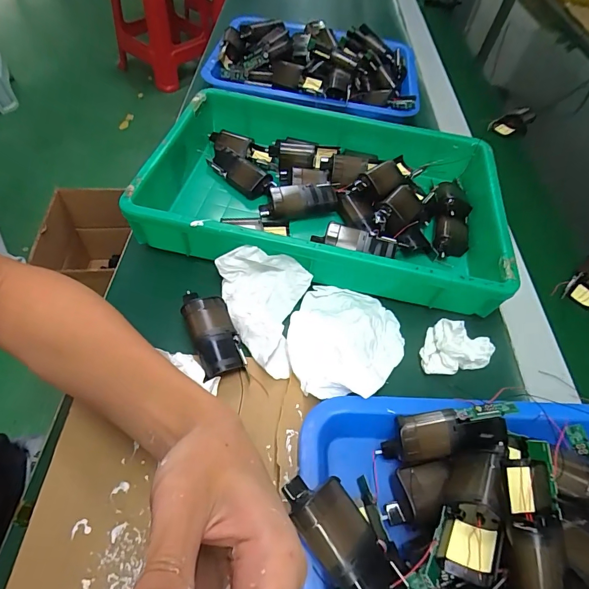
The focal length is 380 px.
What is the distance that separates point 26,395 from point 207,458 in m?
1.152

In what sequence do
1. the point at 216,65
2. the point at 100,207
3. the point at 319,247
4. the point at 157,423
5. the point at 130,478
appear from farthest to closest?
the point at 100,207 → the point at 216,65 → the point at 319,247 → the point at 130,478 → the point at 157,423

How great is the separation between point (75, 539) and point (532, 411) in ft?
1.121

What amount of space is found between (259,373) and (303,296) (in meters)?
0.094

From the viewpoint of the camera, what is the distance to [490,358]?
0.355 metres

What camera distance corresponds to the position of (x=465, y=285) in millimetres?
334

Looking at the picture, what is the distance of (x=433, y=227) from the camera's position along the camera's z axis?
45.7 cm

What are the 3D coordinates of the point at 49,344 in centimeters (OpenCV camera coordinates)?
(-18.2, 3.7, 28.2)

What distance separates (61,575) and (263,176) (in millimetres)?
398

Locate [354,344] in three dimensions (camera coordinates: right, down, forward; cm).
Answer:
(5.1, 4.2, 32.4)

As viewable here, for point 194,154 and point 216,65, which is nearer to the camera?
point 194,154

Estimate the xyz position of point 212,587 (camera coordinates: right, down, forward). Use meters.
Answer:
(-0.035, 0.125, 0.163)

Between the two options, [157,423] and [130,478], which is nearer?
[157,423]

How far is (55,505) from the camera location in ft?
0.856

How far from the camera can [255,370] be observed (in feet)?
1.080

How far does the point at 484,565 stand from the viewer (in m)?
0.218

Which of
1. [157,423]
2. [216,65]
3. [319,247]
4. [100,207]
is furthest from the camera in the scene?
[100,207]

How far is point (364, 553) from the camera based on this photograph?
0.728ft

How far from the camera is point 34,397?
1069 mm

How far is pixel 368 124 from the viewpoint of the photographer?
48.7cm

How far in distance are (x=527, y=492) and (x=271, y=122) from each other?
48.7 centimetres

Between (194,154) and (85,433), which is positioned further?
(194,154)

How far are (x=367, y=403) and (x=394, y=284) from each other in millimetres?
123
